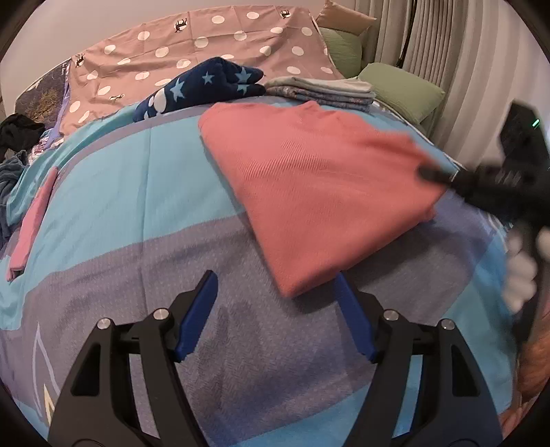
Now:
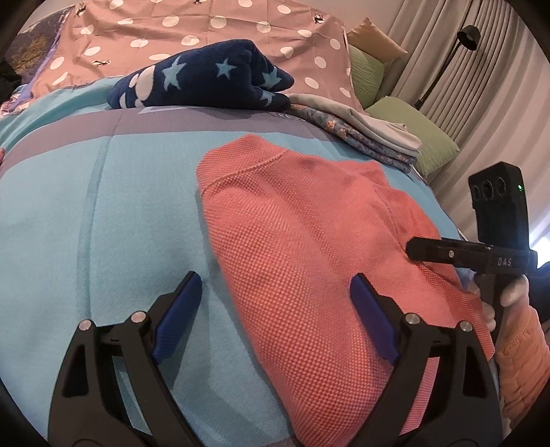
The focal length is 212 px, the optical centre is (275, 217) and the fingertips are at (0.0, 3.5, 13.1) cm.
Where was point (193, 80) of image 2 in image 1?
[191, 90]
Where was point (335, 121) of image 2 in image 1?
[288, 88]
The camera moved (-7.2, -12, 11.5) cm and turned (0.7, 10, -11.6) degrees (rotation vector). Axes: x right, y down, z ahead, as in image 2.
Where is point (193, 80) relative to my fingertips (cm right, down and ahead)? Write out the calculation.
In image 1: (191, 90)
Lens distortion: too large to triangulate
Depth by eye ~ 22.2 cm
Right of the camera ~ -10.8 cm
Down from the camera ~ -18.1 cm
Offset = (right, down, depth) - fingertips = (-10.8, -18.1, 22.2) - (0.0, 3.5, 13.1) = (-10.8, -21.6, 9.1) cm
Between the fingers? no
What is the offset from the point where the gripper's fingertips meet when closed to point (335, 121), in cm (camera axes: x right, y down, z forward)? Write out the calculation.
In image 1: (288, 88)
Lens distortion: significant, but it mostly cancels in the depth
Without the rotation = (288, 88) rotated by (-0.7, -10, 11.6) degrees = (276, 94)
Disparity in x = 276 - 335 = -59 px
Pixels from centre = 276 - 275 = 1 px
Depth = (focal length * move right - pixels from centre * move ahead) / disparity = (212 * (-7.2) - 1 * 11.5) / (-59) = (-1526.4 - 11.5) / (-59) = -1537.9 / (-59) = 26.1 cm
Right of the camera ~ 8.3 cm
Down from the camera ~ -13.2 cm
Offset = (right, down, depth) - fingertips = (8.3, -13.2, 26.1) - (0.0, 3.5, 13.1) = (8.3, -16.7, 13.0) cm
Between the fingers? no
